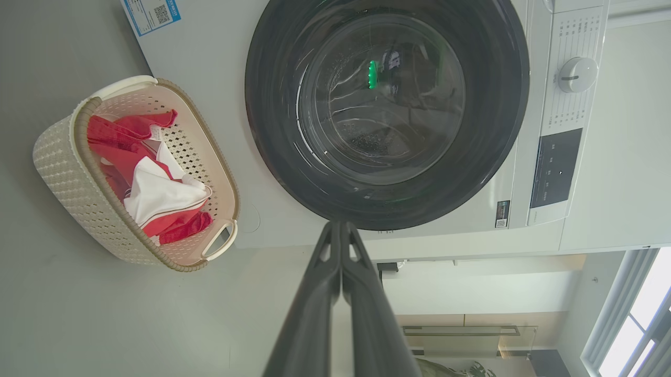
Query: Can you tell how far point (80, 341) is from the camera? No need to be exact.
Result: 36 centimetres
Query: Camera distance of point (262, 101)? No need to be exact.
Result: 41 centimetres
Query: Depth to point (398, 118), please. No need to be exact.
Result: 45 centimetres
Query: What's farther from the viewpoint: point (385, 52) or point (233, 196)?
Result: point (233, 196)
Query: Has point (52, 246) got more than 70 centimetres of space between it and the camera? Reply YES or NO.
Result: NO
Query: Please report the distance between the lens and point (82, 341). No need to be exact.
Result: 36 centimetres
